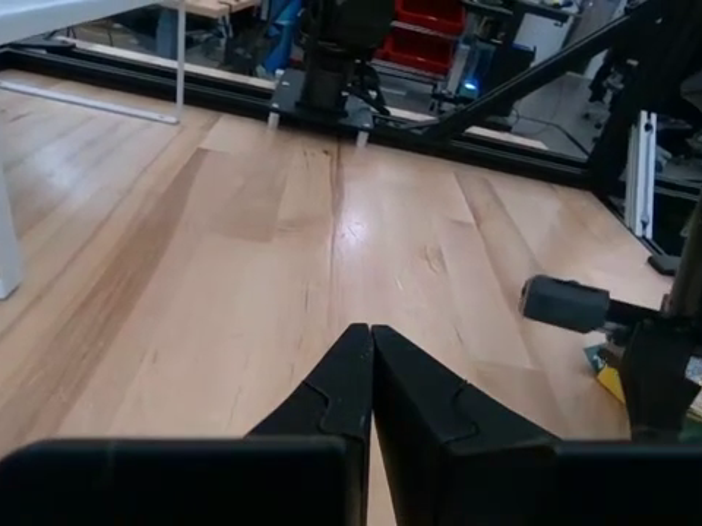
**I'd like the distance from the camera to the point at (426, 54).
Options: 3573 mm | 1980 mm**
3573 mm

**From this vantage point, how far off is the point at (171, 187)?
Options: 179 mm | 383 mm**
383 mm

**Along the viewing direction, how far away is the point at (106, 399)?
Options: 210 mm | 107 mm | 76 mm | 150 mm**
210 mm

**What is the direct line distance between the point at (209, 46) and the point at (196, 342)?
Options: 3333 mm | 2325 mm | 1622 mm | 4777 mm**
2325 mm

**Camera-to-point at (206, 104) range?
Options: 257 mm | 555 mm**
555 mm

